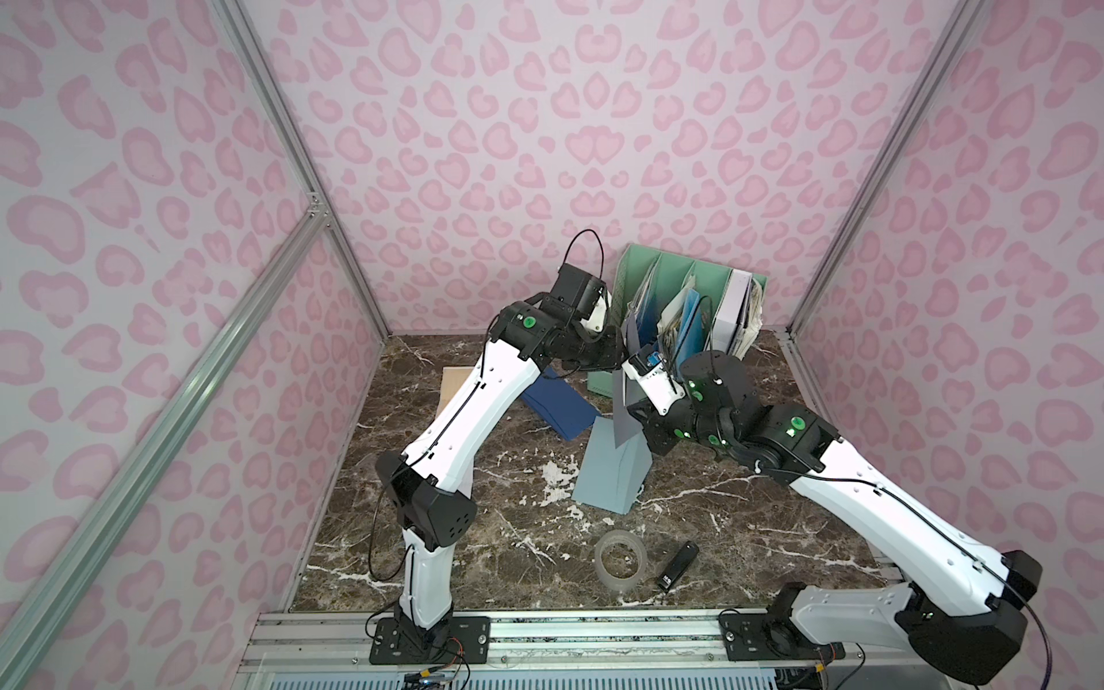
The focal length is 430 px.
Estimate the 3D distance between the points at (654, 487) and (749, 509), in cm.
19.9
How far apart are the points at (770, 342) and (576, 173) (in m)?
0.710
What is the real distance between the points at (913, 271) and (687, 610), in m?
0.796
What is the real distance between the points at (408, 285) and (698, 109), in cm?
80.5
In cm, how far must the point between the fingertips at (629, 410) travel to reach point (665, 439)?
10.4
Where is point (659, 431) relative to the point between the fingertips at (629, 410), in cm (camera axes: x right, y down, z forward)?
2.8, 2.0, -9.8
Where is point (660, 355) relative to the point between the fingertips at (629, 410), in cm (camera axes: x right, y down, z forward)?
2.2, -8.5, -13.2
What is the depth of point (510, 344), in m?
0.514
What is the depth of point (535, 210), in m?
0.997
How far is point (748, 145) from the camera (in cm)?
89.5
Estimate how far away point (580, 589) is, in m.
0.804
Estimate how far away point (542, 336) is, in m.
0.508
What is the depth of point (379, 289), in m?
1.161
